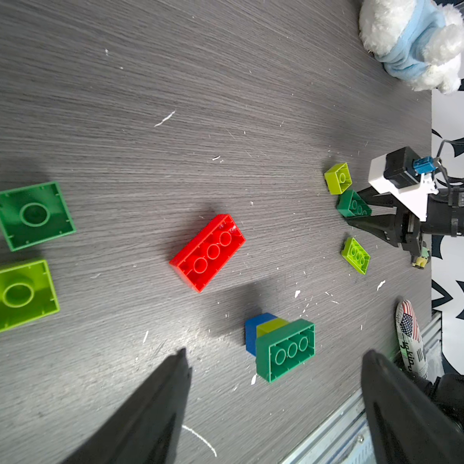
Input: The dark green oblong brick near [353, 204] within 60 centimeters of the fingers' ends?
(a) Yes
(b) No
Output: a
Input: Which way to the dark green square near [31, 215] from the tool tip, left or right?
(a) right
(b) left
Output: b
Input: Project the fingertip-to-dark green square near [31, 215] vector onto the approach axis: how long is it?
(a) 4.1 centimeters
(b) 7.8 centimeters
(c) 2.1 centimeters
Output: b
